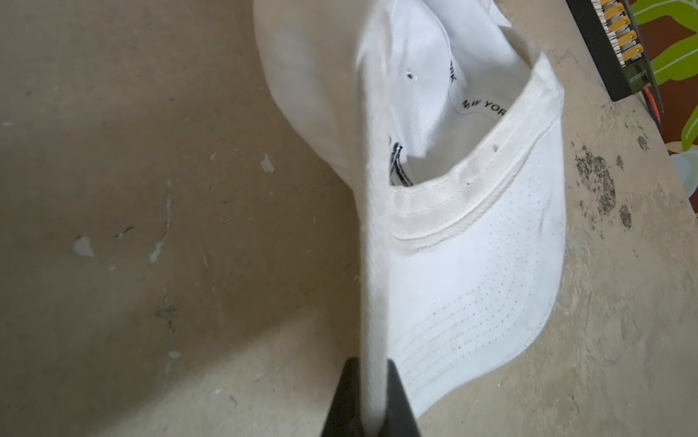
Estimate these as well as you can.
**Need to know if the point at (217,107) is further from the camera than the point at (600,155).**
No.

**Say the depth of the point at (321,402). [cm] Roughly is fine. Digits only.**
15

**Which of the two, the point at (565,71) or the point at (226,338), is further from the camera?**
point at (565,71)

**How far off is the point at (176,276) from whoever took this picture in cm? Roughly is fine. Digits only.**
14

**How distant is the point at (106,335) from the point at (321,402) in cm? Roughly is fine. Digits only.**
8

